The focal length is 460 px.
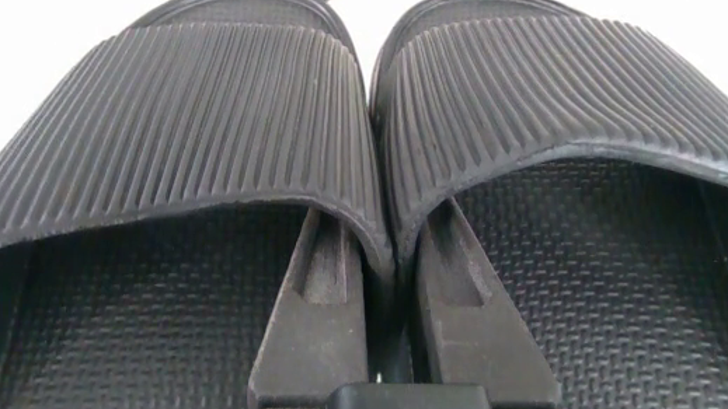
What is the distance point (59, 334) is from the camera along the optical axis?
3.93 inches

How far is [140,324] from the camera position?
103 millimetres

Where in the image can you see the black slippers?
(229, 119)

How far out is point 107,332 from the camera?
0.102m

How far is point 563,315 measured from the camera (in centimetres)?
10.7

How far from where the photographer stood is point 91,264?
109 mm

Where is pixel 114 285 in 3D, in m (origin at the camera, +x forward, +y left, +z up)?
(0.107, 0.060, -0.019)

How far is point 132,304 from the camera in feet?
0.345

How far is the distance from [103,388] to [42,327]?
0.068ft

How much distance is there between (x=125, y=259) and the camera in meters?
0.111

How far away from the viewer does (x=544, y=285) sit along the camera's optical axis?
0.364 feet

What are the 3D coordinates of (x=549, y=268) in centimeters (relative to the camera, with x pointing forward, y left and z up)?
(11.3, -4.5, -1.5)
